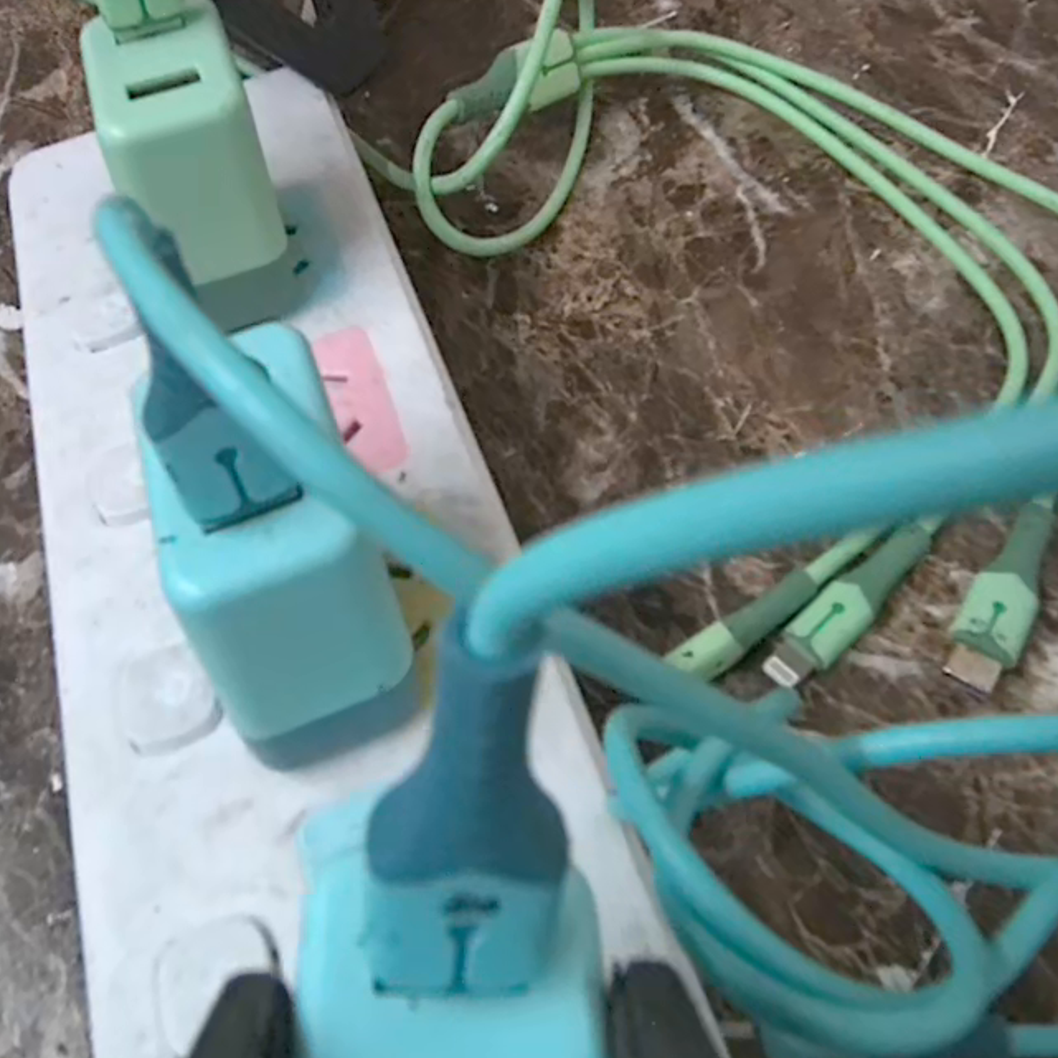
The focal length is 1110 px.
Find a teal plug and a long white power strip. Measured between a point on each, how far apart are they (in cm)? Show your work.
Teal plug: pixel (461, 829), depth ≈ 7.5 cm
Long white power strip: pixel (185, 814), depth ≈ 16.3 cm
Gap in the image plane ≈ 5.0 cm
Depth gap = 16.3 − 7.5 = 8.8 cm
Total distance = √(gap in the image plane² + depth gap²) = √(5.0² + 8.8²) = 10.1 cm
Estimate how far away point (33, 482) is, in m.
0.243
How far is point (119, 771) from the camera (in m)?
0.168
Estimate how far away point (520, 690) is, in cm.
7.3
